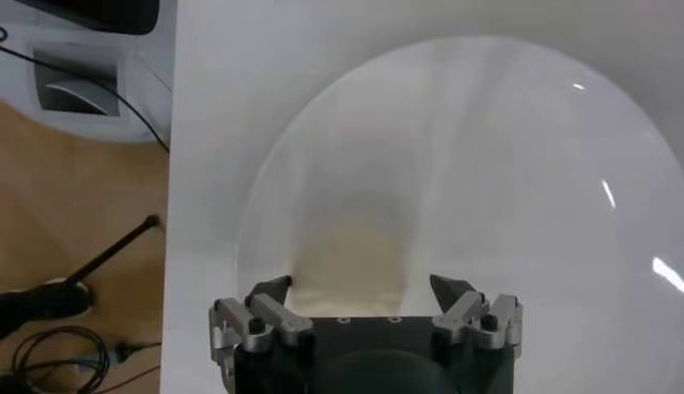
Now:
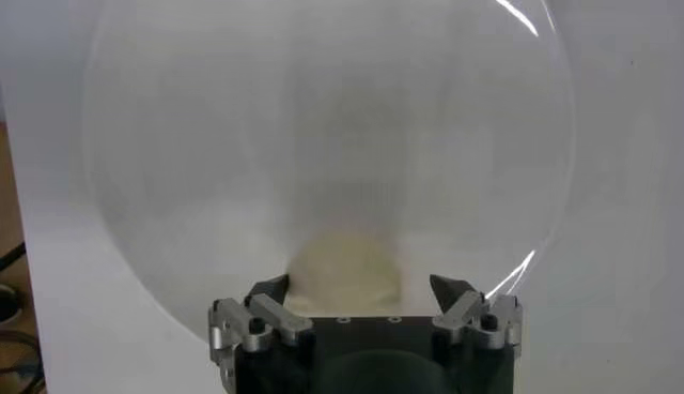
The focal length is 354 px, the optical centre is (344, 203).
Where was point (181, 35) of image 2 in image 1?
[327, 166]
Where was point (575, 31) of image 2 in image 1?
out of view
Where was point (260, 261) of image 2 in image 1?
hidden
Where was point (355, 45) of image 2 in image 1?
[480, 184]
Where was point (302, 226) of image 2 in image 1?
hidden
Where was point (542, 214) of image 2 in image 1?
[648, 366]
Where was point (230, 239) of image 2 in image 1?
hidden
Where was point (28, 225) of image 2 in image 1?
[168, 307]
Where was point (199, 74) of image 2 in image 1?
[336, 198]
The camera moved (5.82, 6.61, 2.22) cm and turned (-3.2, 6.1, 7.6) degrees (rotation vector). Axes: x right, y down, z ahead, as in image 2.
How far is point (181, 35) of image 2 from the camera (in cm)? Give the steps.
In image 1: (327, 166)
Lens distortion: small
Without the rotation = (327, 166) rotated by (3.2, -6.1, -7.6) degrees = (283, 151)
Disparity in y = 151 - 35 = 116 px
Pixels from centre = 151 - 203 = -52 px
Depth = (focal length * move down - pixels from centre * move ahead) / disparity = (354 * 6.61 - (-52) * 2.22) / 116 = (2339.94 - (-115.44)) / 116 = 2455.38 / 116 = 21.2 cm
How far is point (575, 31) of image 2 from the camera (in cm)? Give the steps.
In image 1: out of view, so can't triangulate
Depth by eye: about 25.9 cm
